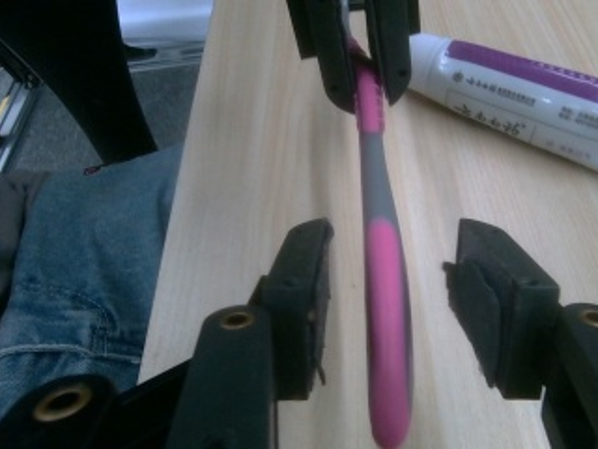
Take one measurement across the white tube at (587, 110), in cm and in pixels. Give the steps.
Real span: about 3.3 cm
Edges: (572, 158), (597, 80)
Span in pixels = sqrt((597 - 572)^2 + (158 - 80)^2) = 82 px
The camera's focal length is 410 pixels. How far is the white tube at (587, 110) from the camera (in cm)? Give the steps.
Depth = focal length * real span / span in pixels = 410 * 3.3 / 82 = 16.5 cm
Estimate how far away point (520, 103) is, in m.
0.18
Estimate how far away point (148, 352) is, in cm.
15.7
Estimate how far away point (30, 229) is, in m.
0.25
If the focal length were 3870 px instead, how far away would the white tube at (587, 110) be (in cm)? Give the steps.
Depth = focal length * real span / span in pixels = 3870 * 3.3 / 82 = 155.7 cm
